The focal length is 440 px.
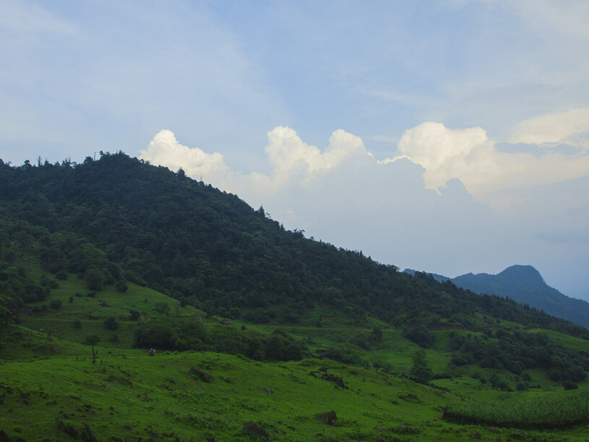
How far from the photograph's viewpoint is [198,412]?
25.8 meters

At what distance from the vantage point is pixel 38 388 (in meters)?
20.4

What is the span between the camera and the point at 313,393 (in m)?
38.6

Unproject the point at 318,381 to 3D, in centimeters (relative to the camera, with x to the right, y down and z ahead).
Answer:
(215, 1519, 4228)

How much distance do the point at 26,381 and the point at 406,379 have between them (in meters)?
48.1

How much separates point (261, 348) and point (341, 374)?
10.5m

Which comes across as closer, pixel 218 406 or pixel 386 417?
pixel 218 406

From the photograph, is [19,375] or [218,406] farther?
[218,406]

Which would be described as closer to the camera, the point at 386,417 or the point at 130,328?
the point at 386,417

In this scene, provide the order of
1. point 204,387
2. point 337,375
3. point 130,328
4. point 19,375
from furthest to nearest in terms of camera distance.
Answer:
point 130,328 > point 337,375 > point 204,387 > point 19,375

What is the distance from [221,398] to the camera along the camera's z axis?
1192 inches

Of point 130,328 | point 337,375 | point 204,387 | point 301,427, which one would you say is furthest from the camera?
point 130,328

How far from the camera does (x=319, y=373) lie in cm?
4584

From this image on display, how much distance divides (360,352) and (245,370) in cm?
4207

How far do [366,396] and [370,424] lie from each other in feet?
45.5

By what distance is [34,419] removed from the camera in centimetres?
1751

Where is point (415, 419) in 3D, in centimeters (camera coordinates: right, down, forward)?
(924, 1532, 3508)

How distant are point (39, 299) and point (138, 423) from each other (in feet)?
183

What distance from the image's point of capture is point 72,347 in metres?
41.5

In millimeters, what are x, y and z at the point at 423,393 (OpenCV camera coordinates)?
(14382, 19416, 51220)

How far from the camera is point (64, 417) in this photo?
61.3 feet

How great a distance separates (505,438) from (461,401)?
2938cm

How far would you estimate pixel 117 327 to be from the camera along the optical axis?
5666 centimetres
